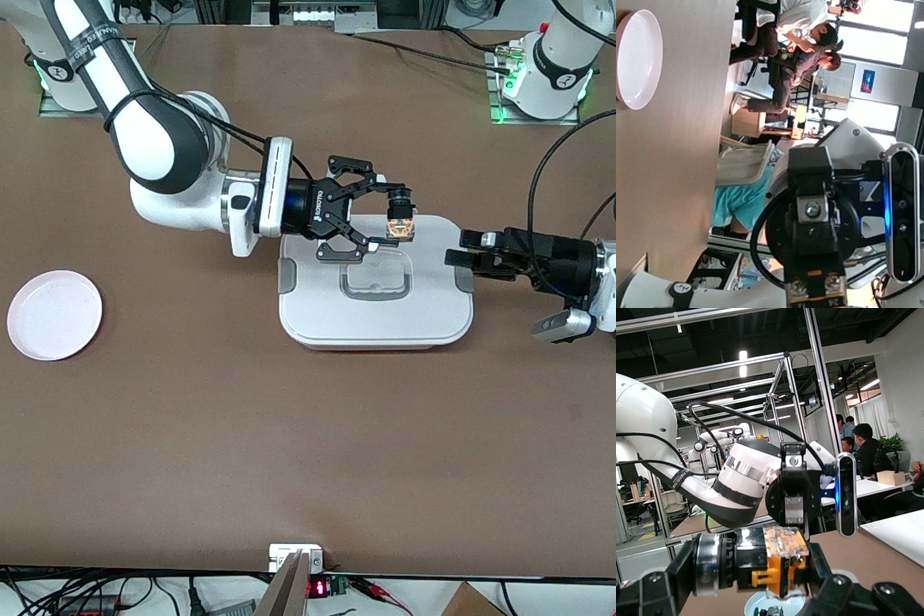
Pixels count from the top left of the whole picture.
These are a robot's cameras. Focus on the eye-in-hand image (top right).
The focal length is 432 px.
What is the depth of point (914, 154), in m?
0.34
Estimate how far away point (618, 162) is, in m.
0.79
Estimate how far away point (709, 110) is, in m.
1.32
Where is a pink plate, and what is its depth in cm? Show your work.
Location: (637, 60)
Opposite edges: (632, 109), (637, 10)
Span in pixels = sqrt((637 - 632)^2 + (109 - 10)^2) = 99 px
True span: about 17.5 cm
Depth = focal length * true span / span in pixels = 432 * 17.5 / 99 = 76.4 cm
